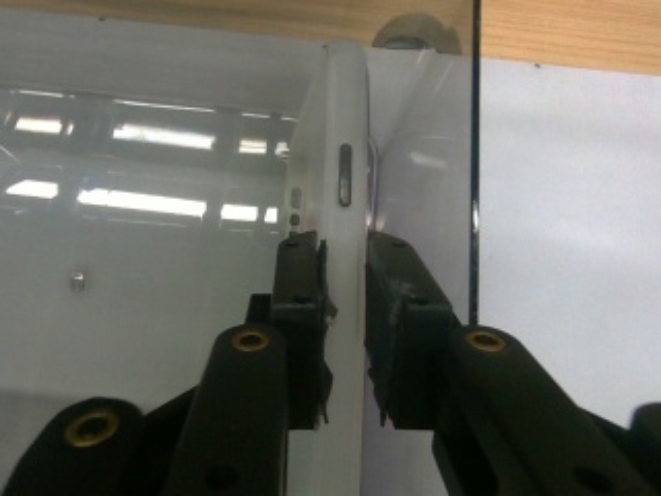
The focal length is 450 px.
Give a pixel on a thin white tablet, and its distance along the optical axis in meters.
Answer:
(341, 156), 0.099 meters

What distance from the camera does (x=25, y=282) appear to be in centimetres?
16.6

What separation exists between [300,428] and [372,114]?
5.95 inches

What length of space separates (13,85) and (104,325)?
115 mm

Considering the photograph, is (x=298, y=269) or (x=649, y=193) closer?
(x=298, y=269)

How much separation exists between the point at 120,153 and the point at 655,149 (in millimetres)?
233

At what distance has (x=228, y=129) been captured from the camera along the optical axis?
0.190 m

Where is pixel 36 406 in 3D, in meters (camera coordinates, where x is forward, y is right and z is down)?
(0.157, -0.109, 0.058)

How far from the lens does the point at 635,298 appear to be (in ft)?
0.625

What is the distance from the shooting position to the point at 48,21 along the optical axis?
19.3 cm

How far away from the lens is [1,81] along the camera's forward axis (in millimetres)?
184

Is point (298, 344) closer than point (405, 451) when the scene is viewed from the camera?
Yes

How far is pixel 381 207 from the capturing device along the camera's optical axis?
18.5 centimetres

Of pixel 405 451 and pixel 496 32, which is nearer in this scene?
pixel 405 451

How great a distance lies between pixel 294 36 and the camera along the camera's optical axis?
0.206m

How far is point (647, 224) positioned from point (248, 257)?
0.168 meters

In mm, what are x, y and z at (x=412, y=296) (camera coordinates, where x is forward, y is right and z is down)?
(78, 14, 8)

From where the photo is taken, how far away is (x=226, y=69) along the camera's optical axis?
0.196 meters
